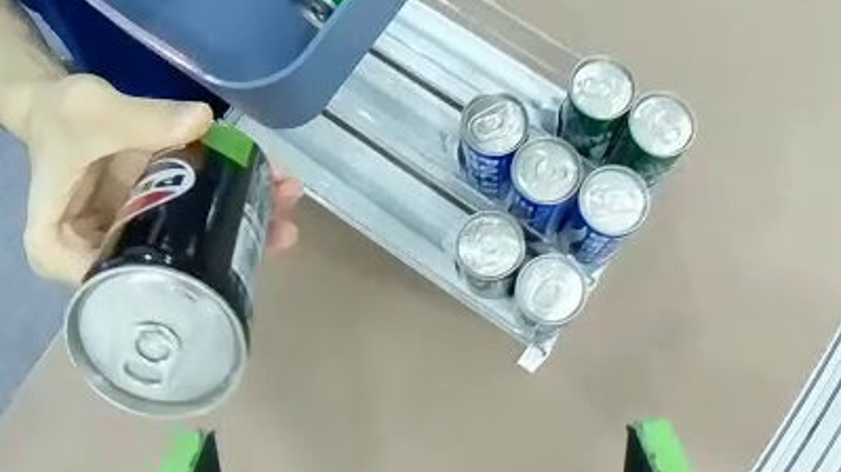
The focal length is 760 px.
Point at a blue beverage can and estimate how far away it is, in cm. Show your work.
Position in the image: (612, 207)
Endpoints: (580, 191), (626, 237)
Size in the image = sqrt((626 - 580)**2 + (237 - 191)**2) = 65 px
Actual size ~ 4.7 cm
Distance = focal length * actual size / size in the image = 760 * 4.7 / 65 = 55.0 cm
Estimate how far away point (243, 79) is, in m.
0.448
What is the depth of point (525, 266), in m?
0.542
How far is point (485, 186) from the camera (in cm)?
63.8
